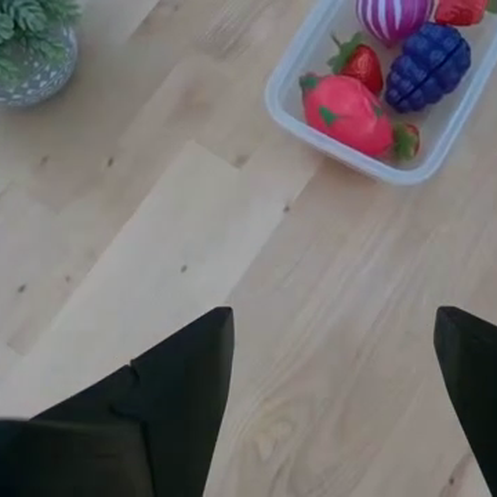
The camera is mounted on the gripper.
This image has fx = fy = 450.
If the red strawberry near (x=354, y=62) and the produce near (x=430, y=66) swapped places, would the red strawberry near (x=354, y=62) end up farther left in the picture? No.
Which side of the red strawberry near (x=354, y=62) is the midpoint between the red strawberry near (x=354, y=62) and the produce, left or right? Right.
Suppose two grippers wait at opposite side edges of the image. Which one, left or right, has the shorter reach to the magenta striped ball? Right.
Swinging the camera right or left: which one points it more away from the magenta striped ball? Left.
